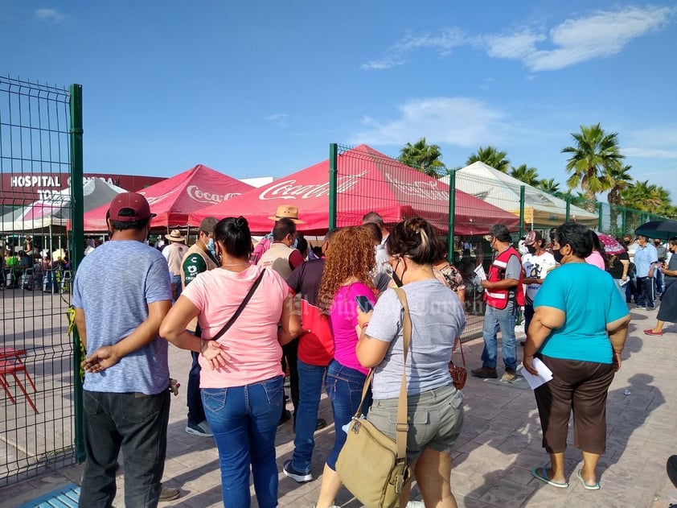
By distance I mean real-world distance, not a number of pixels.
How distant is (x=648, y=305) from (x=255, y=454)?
1356 centimetres

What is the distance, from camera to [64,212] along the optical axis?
11.7 ft

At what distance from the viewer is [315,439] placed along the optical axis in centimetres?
426

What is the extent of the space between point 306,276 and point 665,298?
8.07 meters

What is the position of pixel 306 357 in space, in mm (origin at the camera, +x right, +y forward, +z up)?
(-223, 3414, -722)

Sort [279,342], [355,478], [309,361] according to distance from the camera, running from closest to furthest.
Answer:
[355,478] < [279,342] < [309,361]

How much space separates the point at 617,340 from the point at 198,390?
3336mm

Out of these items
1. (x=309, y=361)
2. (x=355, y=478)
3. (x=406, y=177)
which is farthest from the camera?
(x=406, y=177)

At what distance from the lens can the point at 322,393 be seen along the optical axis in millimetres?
5449

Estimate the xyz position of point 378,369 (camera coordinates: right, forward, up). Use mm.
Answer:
(189, 2318, -547)

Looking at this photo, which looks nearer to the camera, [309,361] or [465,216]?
[309,361]

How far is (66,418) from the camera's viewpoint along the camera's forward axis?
4.62 m

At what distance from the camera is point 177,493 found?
10.8ft

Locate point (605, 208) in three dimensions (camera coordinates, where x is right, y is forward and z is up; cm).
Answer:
(794, 1447, 134)

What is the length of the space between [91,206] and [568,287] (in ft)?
45.0

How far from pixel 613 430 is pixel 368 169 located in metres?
4.05

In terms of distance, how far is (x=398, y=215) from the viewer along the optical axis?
6715 millimetres

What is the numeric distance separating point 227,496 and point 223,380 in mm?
613

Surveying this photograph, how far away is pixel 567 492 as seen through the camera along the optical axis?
3467mm

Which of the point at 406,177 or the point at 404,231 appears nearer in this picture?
the point at 404,231

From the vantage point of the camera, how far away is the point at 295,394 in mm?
4531

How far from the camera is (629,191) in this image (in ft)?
134

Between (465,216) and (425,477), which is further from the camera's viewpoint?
(465,216)
